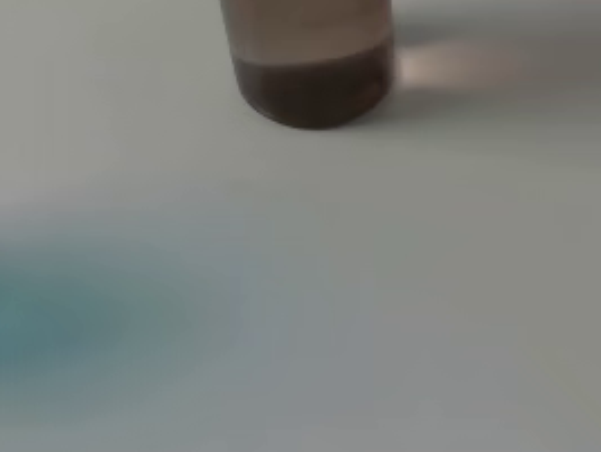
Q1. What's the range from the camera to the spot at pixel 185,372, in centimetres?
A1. around 38.8 cm

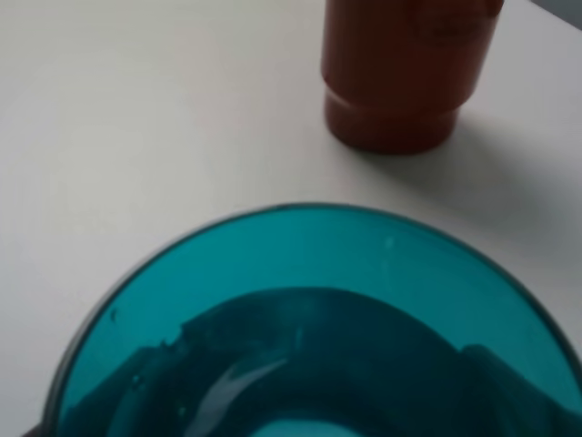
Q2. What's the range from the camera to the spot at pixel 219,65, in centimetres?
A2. around 30.5 cm

